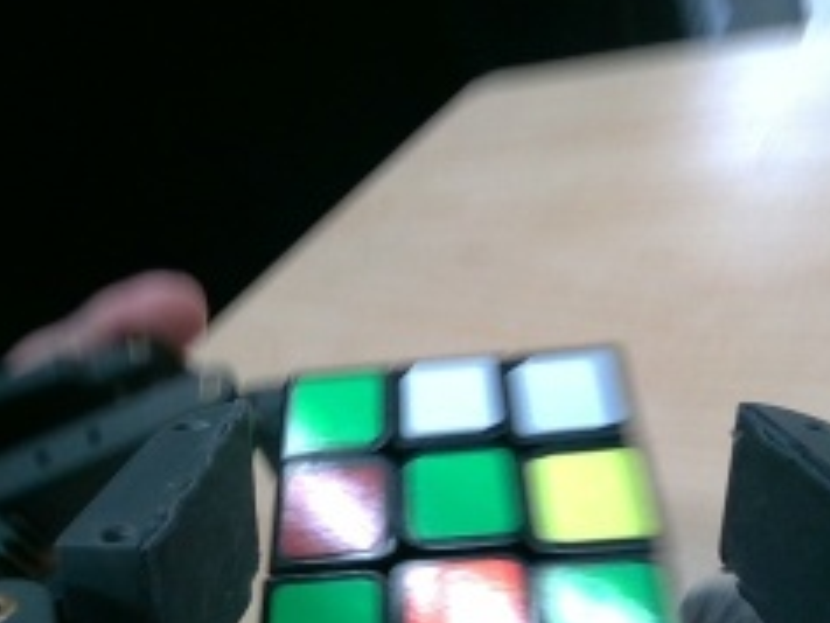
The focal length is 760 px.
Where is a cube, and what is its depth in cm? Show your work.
Pixel: (460, 512)
Opposite edges: (403, 502), (518, 495)
Apparent size = sqrt((518 - 403)**2 + (502 - 495)**2) = 115 px
Physical size ~ 2.0 cm
Distance from the camera = focal length * physical size / apparent size = 760 * 2.0 / 115 = 13.2 cm
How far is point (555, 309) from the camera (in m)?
0.396
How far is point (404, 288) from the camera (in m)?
0.482
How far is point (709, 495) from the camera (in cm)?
27.0
